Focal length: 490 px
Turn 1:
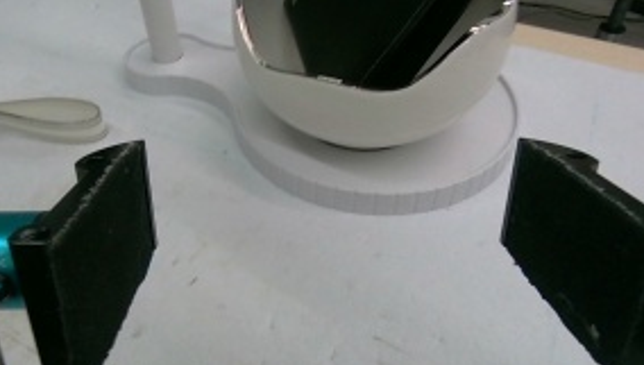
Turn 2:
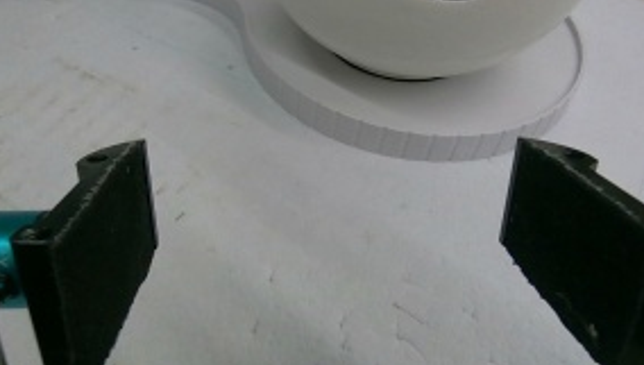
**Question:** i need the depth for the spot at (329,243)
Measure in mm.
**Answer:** 180 mm

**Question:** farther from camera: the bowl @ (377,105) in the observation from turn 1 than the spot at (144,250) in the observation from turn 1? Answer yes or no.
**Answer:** Yes

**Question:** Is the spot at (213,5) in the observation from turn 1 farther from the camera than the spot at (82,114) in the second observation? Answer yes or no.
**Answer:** Yes

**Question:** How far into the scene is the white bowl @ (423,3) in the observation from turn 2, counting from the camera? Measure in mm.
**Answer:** 160 mm

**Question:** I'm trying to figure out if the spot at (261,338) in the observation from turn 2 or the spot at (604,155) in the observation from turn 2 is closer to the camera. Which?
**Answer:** The spot at (261,338) in the observation from turn 2

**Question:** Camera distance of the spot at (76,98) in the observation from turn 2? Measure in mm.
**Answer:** 213 mm

